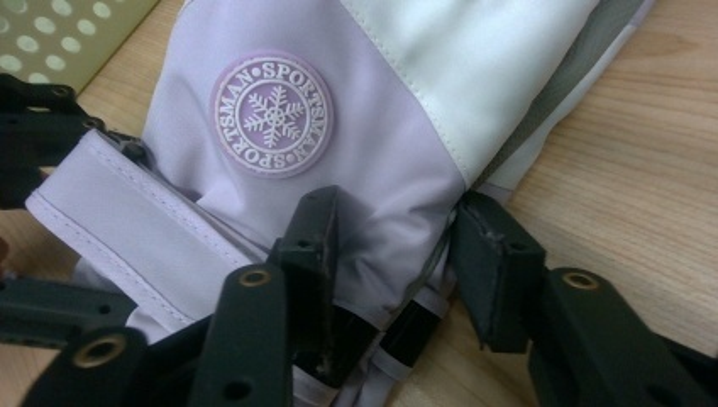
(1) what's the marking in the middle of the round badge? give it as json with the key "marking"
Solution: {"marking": "snowflake"}
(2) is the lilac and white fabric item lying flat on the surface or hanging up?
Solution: it's lying on the wooden surface.
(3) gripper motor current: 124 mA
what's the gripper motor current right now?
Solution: the gripper motor current is 124 mA.
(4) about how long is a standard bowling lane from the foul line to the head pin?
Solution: it's about 60 feet, or roughly 18 meters.
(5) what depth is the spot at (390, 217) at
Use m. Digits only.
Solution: 0.090
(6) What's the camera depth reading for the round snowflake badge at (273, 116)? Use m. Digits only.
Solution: 0.090
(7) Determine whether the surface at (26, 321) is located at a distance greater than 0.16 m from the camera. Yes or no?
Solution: No.
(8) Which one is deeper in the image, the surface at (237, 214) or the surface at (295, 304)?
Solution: surface at (237, 214)
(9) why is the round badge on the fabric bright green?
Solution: the badge isn't green, it's purple with whitish raised details.
